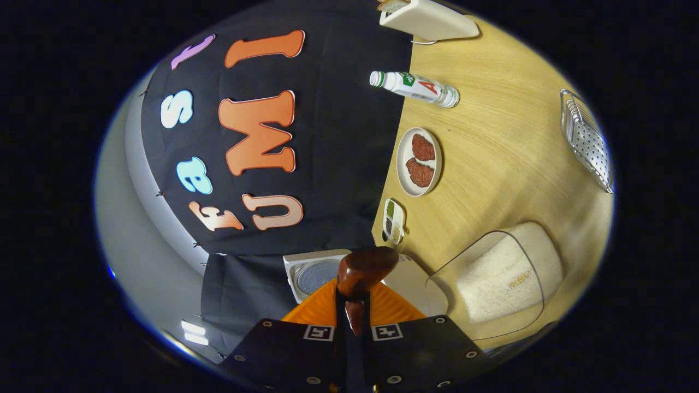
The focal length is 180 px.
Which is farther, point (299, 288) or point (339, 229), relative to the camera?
point (339, 229)

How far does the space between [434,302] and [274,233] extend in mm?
879

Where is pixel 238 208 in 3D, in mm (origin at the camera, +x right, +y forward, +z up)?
(-568, 755, -46)

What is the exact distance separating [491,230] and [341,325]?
32.6cm

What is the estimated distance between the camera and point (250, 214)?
0.793 m

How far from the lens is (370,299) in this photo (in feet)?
0.318

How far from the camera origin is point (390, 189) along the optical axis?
74.4 centimetres

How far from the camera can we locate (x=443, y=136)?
365 millimetres

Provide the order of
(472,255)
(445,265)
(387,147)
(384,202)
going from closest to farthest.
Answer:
(472,255)
(445,265)
(387,147)
(384,202)

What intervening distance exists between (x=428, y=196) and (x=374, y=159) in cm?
36.5

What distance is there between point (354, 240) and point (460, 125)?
931 millimetres

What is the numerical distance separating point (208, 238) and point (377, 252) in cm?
121.2

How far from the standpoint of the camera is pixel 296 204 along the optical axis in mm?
822

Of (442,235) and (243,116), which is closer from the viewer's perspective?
(442,235)

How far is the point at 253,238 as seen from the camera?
89.8 centimetres

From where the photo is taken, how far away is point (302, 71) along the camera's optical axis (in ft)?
1.382

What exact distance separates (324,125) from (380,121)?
219mm

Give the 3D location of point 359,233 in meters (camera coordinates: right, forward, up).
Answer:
(0.052, 1.054, -0.231)

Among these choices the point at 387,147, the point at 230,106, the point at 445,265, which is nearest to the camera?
the point at 445,265

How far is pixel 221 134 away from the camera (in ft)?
1.669

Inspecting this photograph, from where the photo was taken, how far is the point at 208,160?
22.18 inches

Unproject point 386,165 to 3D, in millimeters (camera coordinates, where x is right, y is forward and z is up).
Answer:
(167, 787, 182)

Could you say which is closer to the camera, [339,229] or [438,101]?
[438,101]
